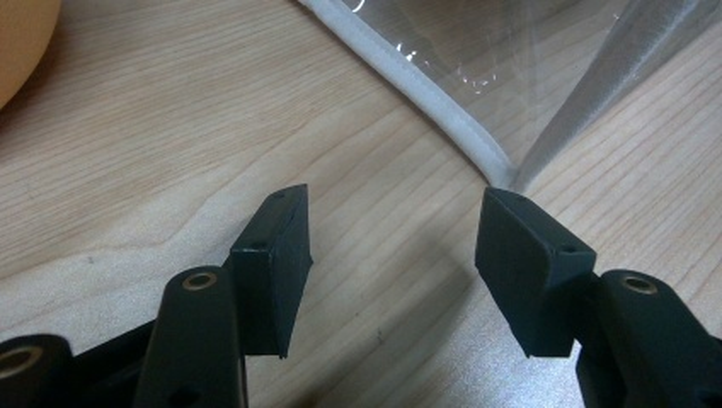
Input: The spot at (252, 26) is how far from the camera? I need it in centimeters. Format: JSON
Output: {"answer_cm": 14.9}
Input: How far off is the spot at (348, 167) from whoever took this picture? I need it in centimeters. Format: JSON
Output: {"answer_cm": 12.5}
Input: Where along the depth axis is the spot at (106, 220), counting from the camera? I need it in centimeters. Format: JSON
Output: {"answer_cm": 10.8}
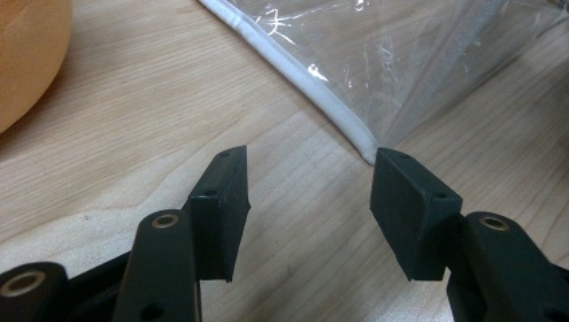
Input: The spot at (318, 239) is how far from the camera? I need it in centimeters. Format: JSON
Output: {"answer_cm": 12.0}
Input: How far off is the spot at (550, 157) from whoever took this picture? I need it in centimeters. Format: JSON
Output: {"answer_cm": 15.5}
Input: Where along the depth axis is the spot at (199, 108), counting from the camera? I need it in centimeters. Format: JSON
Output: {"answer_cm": 14.7}
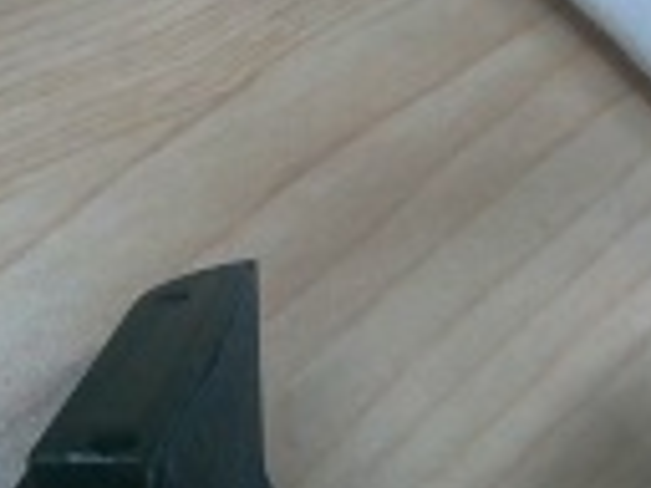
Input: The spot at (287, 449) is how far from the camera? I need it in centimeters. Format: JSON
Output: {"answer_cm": 11.1}
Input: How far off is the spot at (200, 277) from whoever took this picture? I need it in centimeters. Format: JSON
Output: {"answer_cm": 9.5}
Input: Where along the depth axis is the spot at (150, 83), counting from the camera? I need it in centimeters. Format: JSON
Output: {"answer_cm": 13.3}
